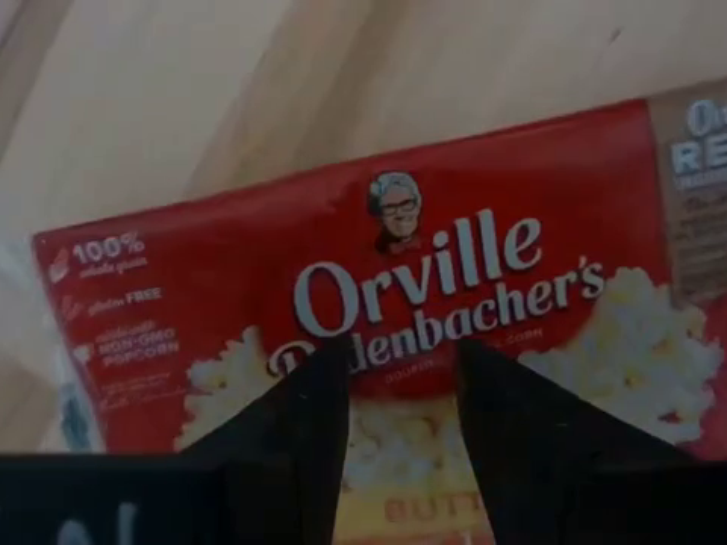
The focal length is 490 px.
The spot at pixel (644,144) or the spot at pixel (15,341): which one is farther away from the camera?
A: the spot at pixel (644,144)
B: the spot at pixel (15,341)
B
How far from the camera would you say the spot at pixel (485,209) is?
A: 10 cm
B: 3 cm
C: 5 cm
A
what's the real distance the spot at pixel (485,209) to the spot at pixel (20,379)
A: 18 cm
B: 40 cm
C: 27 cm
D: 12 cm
D
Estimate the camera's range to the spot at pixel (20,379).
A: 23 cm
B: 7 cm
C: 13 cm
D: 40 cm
C
